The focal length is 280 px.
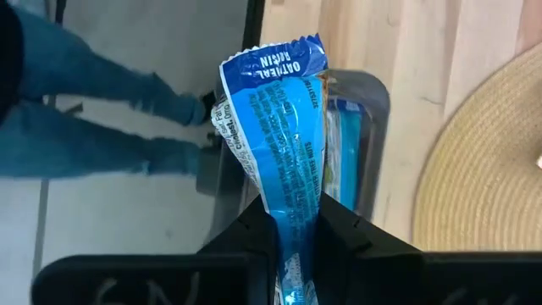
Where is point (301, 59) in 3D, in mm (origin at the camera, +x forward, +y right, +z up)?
(81, 9, 27)

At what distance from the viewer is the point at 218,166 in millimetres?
256

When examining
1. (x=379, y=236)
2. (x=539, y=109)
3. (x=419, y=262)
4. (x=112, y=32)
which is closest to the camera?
(x=419, y=262)

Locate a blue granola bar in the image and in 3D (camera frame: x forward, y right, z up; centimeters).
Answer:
(275,145), at (7.4, 0.2, 0.1)

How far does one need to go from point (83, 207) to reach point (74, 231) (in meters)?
0.142

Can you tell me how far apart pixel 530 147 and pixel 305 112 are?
0.245 meters

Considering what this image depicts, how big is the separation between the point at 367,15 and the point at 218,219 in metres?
0.242

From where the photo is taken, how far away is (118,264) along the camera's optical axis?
0.114 feet

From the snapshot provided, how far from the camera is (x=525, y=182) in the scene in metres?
0.218

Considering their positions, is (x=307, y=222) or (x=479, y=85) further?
(x=479, y=85)

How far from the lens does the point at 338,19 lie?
271 mm

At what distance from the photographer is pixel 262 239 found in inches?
2.49

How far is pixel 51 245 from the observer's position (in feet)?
4.833

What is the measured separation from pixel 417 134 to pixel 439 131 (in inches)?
0.67

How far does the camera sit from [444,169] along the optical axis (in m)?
0.239

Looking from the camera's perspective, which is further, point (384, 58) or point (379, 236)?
point (384, 58)

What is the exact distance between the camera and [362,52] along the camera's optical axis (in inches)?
10.37

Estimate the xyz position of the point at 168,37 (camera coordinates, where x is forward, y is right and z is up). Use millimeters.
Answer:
(1263, -465, 517)
